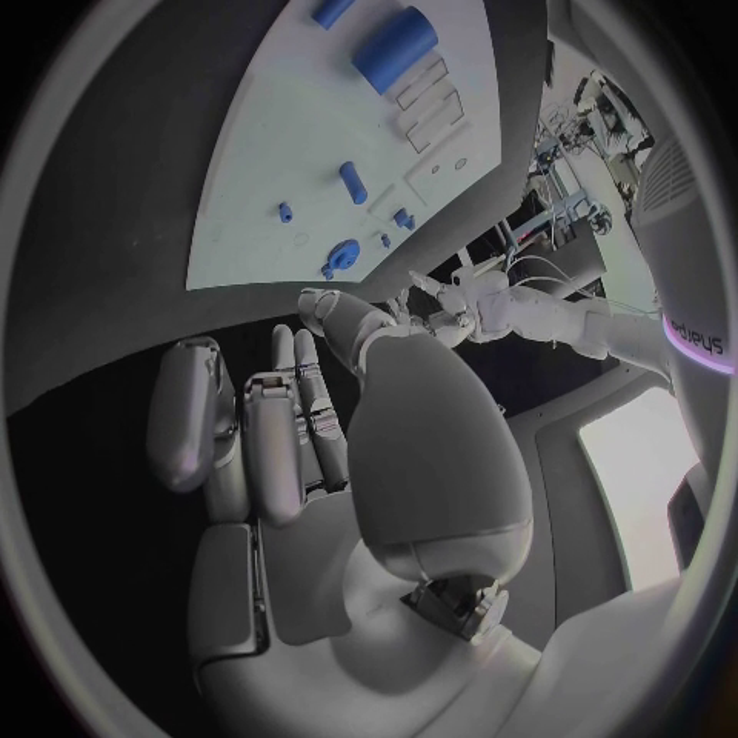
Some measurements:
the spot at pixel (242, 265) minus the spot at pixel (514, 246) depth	-86.7 centimetres
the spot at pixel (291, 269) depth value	30.1 centimetres
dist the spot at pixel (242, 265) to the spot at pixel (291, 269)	8.8 centimetres
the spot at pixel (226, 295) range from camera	26.5 centimetres
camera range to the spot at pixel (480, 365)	267.6 centimetres
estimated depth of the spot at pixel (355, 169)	19.1 centimetres
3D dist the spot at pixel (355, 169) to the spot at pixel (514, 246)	145.2 centimetres
